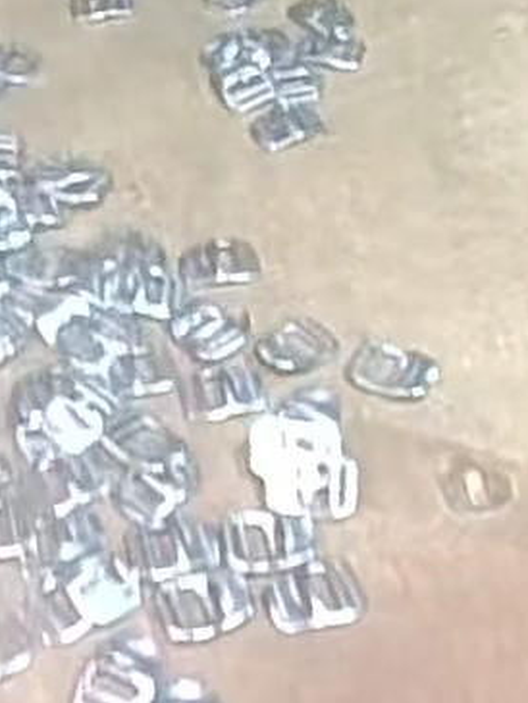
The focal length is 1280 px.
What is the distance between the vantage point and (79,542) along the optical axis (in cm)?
53.2

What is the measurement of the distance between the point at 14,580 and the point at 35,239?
8.21 inches

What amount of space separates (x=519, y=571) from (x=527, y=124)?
30.3 centimetres

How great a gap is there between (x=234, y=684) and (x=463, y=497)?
139 mm

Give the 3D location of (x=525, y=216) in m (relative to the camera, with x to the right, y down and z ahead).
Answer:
(0.136, -0.070, 0.694)

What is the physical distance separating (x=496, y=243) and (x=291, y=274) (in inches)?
4.32

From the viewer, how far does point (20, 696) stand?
48.6 cm

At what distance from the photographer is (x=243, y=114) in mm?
744

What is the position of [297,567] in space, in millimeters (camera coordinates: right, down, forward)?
(14, 90, 531)

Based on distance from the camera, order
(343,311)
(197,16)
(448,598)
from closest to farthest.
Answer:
(448,598) < (343,311) < (197,16)

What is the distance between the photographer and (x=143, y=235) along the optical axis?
668 millimetres

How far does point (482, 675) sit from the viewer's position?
50.5 centimetres

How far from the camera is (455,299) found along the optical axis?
0.650 meters

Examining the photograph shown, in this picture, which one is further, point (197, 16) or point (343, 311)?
point (197, 16)

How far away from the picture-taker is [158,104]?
2.465 ft

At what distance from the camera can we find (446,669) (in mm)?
507

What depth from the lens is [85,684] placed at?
19.20 inches

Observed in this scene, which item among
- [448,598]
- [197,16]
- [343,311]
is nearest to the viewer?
[448,598]

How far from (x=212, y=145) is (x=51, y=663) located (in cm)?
33.4

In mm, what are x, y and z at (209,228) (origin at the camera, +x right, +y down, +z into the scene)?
(-29, -64, 673)

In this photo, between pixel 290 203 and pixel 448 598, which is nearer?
pixel 448 598

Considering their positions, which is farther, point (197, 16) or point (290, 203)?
point (197, 16)

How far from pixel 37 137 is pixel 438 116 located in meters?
0.227
